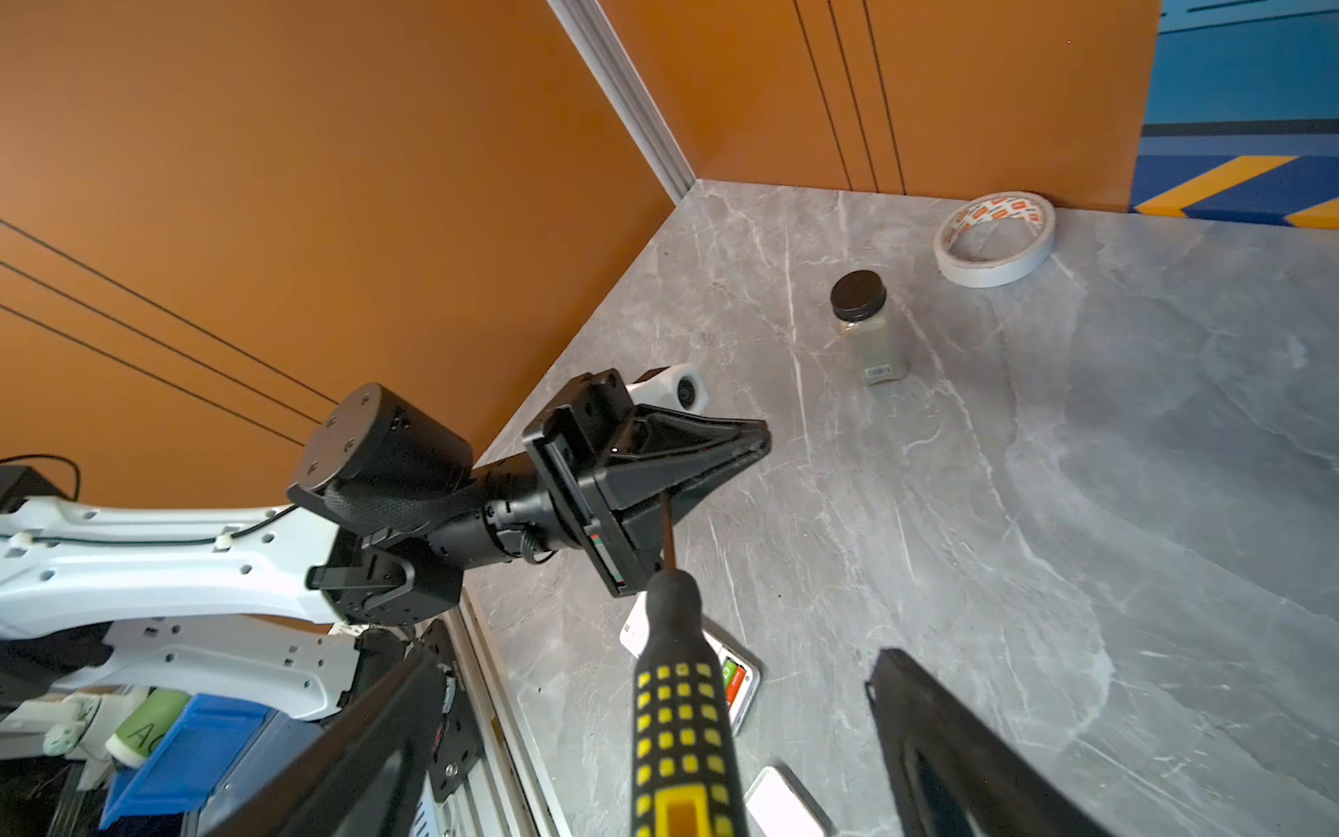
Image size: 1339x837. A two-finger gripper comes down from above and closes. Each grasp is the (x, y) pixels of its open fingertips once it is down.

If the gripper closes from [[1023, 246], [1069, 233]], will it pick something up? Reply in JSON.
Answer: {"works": false, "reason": "blocked"}

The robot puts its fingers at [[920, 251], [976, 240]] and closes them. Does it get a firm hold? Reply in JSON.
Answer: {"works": true}

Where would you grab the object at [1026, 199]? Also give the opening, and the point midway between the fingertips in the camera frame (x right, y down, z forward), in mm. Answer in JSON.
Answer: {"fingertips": [[976, 303], [981, 256]], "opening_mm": 54, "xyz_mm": [310, -113, 448]}

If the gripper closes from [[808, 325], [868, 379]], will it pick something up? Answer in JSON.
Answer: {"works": false, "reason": "slips"}

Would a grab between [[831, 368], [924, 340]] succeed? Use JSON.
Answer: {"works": false, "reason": "misses"}

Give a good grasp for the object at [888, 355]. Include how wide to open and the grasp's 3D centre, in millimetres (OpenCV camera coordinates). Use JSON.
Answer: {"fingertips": [[827, 331], [903, 300]], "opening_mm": 65, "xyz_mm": [185, -73, 413]}

